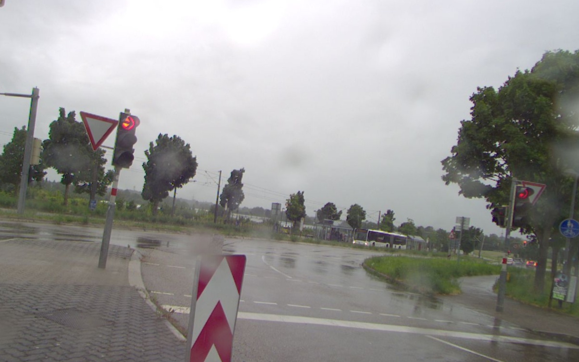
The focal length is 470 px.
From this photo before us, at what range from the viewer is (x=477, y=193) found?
847 inches

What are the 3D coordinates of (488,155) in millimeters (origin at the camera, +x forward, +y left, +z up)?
(19943, -7887, 954)

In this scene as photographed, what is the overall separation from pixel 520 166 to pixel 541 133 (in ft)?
7.05

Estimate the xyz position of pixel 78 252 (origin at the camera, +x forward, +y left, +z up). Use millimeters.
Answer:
(11655, 5420, -1753)

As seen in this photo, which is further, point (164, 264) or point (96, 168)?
point (96, 168)

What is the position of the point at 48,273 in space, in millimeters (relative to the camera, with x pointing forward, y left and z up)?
(8212, 4414, -1621)

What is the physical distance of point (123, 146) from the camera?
991 centimetres

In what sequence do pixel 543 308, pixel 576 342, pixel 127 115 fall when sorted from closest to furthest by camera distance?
1. pixel 127 115
2. pixel 576 342
3. pixel 543 308

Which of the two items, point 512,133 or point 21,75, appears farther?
point 512,133

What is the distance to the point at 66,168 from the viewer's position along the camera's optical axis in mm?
40986

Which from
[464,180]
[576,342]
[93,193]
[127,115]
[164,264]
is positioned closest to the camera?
[127,115]

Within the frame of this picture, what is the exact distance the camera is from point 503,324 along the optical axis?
38.5ft

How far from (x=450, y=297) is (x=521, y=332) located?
494cm

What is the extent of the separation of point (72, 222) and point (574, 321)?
19331 millimetres

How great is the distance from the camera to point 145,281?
30.6 ft

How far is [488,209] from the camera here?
28195 millimetres

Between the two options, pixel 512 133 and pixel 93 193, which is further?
pixel 93 193

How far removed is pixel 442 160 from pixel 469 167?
112 cm

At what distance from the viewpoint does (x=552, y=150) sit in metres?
20.4

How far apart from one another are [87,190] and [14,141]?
407 inches

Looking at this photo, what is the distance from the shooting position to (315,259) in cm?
2398

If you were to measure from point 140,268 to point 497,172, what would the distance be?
15.5 metres

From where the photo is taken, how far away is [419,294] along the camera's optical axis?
51.9ft
